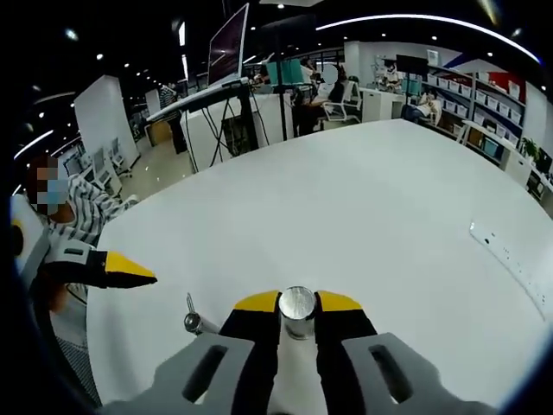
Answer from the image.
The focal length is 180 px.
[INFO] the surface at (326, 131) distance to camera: 0.49 meters.
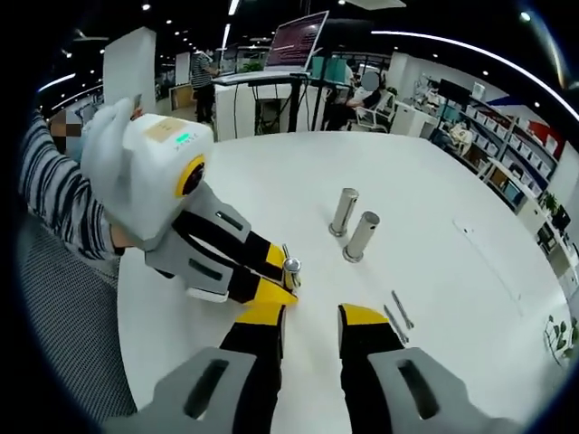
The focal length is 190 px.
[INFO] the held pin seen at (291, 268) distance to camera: 0.14 meters.
